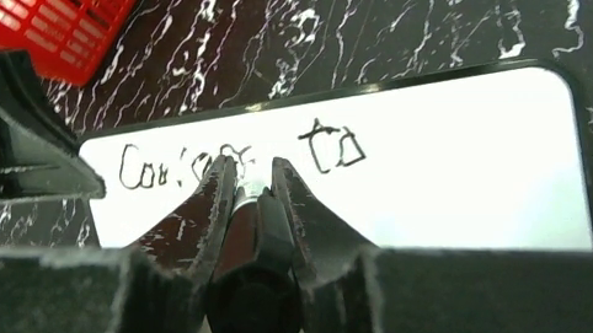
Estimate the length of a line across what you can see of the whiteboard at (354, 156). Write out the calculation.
True size ≈ 28.5 cm
Opposite edges: (81, 154), (581, 158)
Size in the image = √((581 − 81)² + (158 − 154)²) = 500 px
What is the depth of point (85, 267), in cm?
3.9
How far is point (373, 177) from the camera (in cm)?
24.6
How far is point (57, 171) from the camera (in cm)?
32.0
